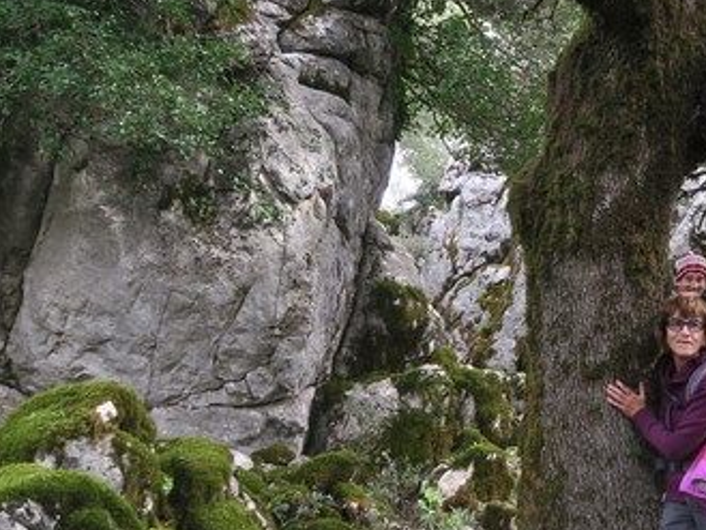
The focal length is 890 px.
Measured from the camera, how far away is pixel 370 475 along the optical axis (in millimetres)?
10821

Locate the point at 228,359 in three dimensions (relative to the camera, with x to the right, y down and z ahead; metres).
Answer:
(-1.58, 1.25, 12.32)

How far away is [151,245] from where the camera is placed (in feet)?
40.1

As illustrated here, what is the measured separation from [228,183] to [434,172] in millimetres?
23458

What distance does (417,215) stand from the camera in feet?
88.5

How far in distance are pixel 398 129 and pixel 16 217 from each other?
6.30 metres

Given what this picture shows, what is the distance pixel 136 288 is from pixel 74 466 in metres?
5.33

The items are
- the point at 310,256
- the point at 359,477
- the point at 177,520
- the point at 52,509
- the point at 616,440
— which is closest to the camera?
the point at 616,440

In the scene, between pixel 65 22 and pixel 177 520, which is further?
pixel 65 22

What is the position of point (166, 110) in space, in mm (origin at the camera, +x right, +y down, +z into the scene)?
(-2142, -1843, 11101)

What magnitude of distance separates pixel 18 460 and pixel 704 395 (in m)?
4.97

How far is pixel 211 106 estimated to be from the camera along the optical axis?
11.5 m

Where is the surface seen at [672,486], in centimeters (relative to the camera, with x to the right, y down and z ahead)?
(180, 125, 479)

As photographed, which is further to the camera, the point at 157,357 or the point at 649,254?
the point at 157,357

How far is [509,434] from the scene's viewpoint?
40.2 feet

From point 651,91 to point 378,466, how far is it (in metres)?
7.29

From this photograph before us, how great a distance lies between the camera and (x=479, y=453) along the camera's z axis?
997cm

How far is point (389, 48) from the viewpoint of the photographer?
49.0 ft

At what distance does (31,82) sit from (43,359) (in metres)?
3.60

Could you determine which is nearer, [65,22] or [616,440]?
[616,440]

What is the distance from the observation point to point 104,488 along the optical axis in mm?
6468

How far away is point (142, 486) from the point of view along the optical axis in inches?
291

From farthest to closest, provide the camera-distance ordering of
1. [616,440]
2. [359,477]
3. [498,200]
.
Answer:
1. [498,200]
2. [359,477]
3. [616,440]
